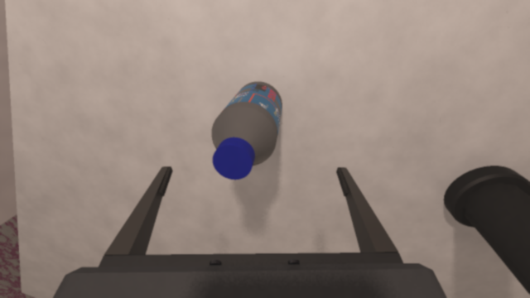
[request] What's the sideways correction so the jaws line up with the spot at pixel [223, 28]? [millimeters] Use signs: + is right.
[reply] -36
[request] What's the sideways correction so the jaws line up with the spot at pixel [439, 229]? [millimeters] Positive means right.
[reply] 269
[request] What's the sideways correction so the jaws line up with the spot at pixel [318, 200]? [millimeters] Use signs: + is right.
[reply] 89
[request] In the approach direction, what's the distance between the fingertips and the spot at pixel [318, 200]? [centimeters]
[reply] 9.5
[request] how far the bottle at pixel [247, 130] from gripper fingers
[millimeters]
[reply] 40
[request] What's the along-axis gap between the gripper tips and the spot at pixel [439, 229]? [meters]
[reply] 0.060
